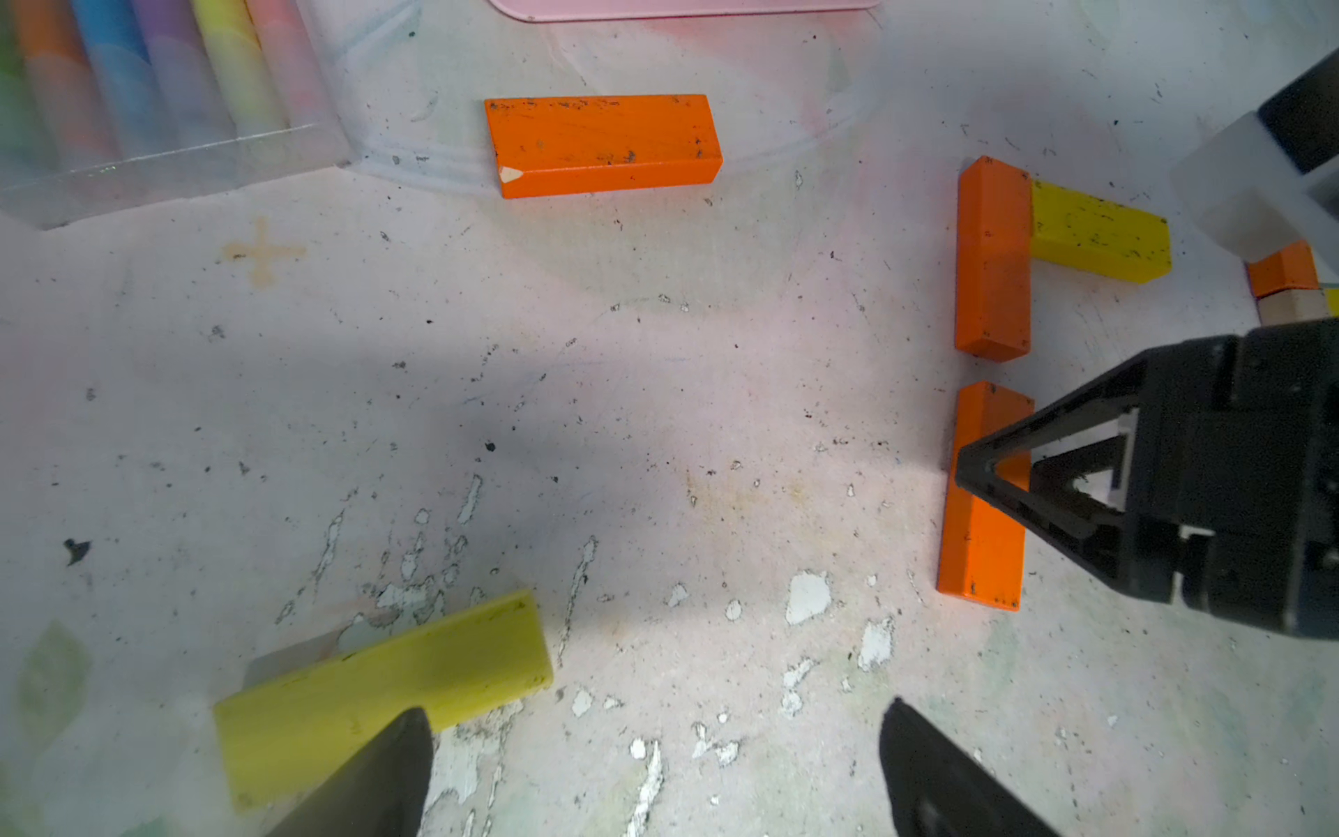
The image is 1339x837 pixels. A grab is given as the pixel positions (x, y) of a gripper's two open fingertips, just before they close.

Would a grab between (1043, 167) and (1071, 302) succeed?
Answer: Yes

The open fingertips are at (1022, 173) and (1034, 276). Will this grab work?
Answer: Yes

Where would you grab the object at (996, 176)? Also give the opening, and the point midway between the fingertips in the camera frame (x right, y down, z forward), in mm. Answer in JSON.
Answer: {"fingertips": [[1053, 169], [1059, 299]], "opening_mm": 68, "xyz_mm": [206, -103, 240]}

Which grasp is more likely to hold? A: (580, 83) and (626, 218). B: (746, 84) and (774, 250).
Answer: A

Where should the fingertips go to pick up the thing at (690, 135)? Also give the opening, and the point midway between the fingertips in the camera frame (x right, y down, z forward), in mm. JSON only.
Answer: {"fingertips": [[593, 89], [621, 213]], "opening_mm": 51, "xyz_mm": [-19, -112, 188]}

